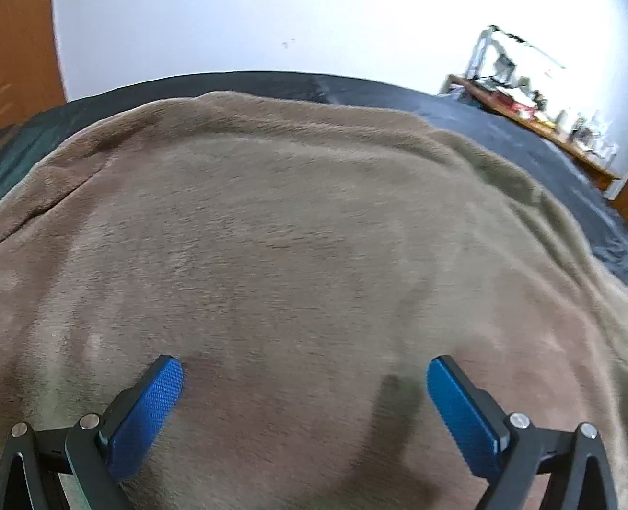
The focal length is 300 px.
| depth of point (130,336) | 10.3 centimeters |
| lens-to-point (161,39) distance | 97.4 centimeters |
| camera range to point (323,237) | 14.8 centimeters |
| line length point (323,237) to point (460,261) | 7.9 centimeters |
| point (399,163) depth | 19.7 centimeters |
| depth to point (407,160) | 20.1 centimeters |
